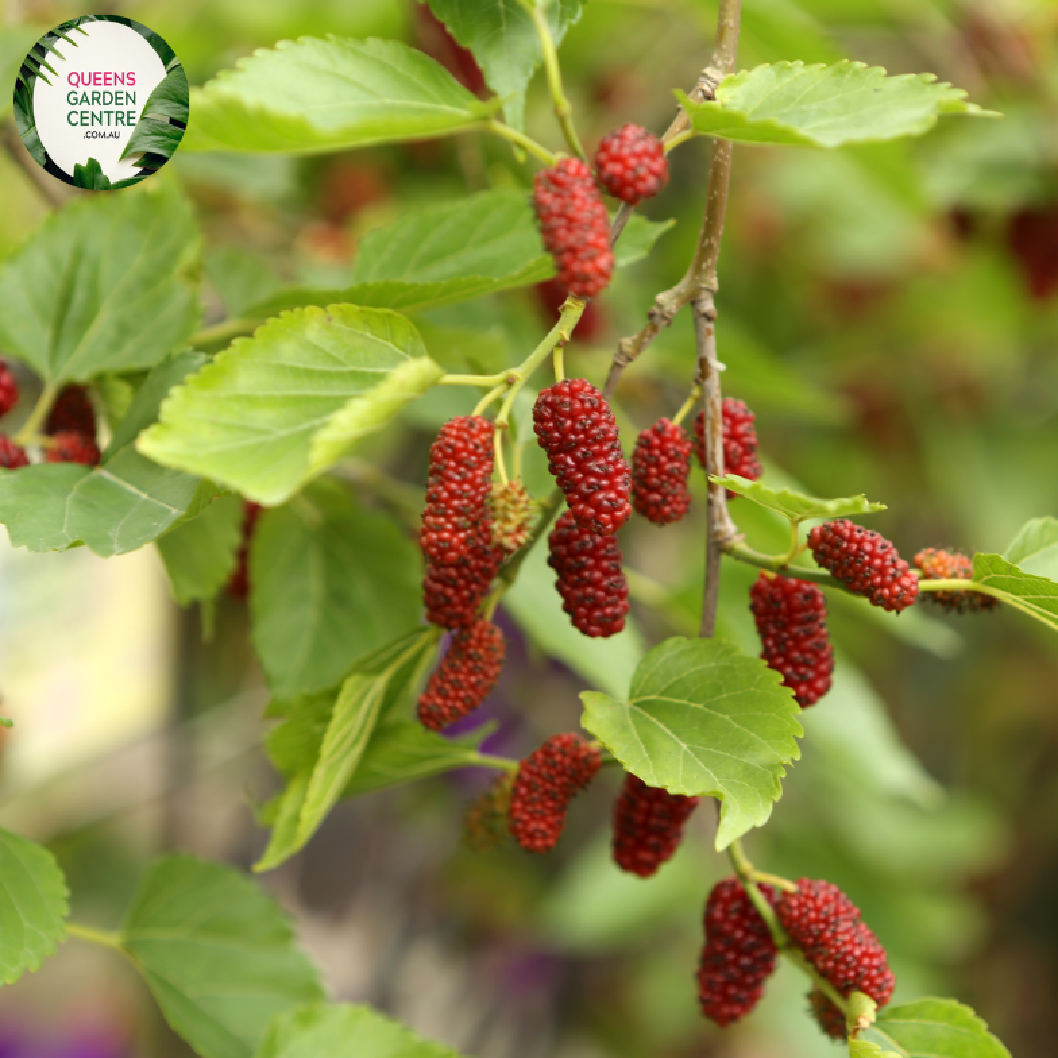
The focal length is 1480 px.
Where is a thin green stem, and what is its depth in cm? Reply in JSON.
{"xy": [518, 141], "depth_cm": 25.6}
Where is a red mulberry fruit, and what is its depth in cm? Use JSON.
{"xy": [585, 454], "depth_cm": 23.9}
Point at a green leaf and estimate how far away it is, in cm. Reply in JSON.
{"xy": [329, 99], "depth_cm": 24.4}
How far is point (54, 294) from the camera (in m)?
0.320
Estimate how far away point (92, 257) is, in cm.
32.1
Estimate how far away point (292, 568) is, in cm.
35.7
